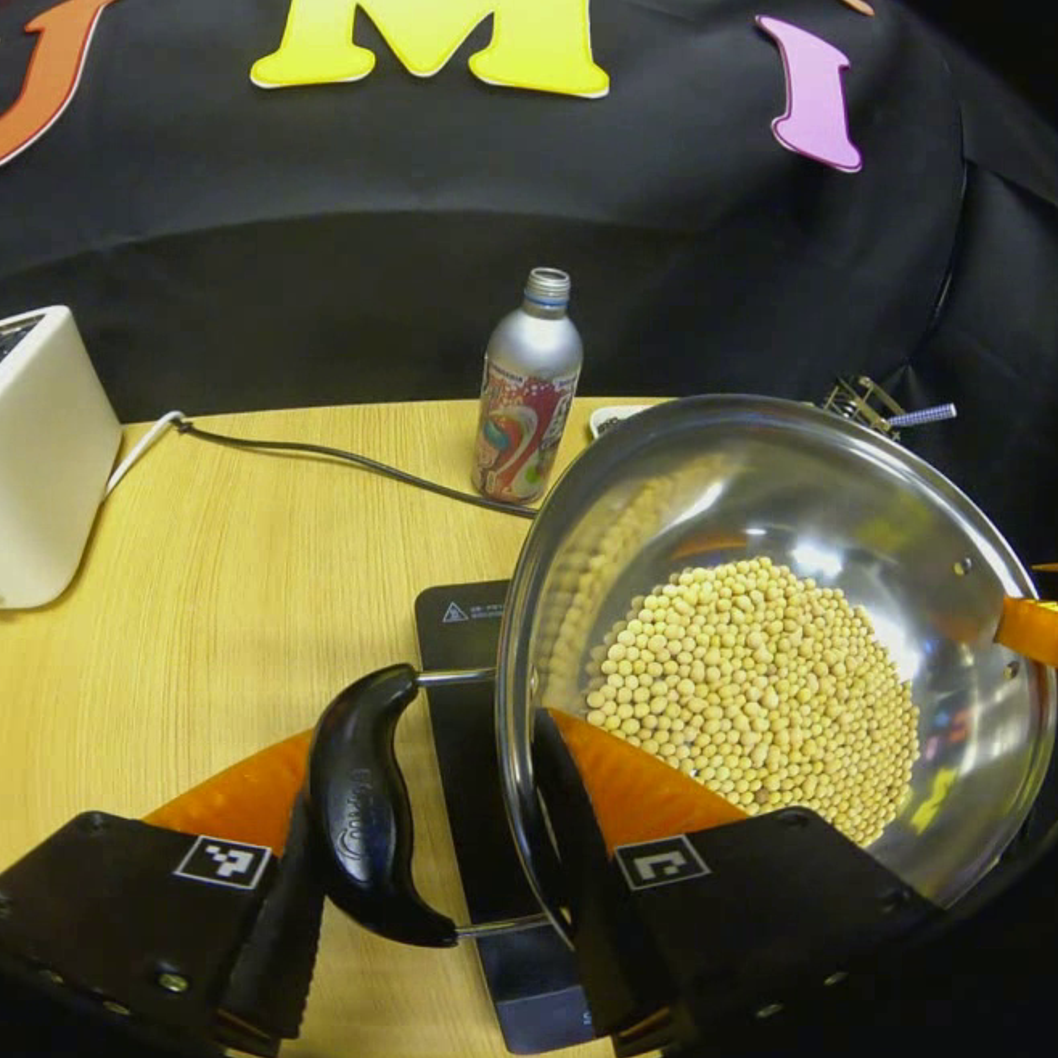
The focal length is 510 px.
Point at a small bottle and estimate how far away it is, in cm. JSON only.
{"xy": [537, 351], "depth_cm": 28.3}
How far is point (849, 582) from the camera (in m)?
0.198
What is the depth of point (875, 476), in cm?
18.3
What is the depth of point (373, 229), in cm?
43.8
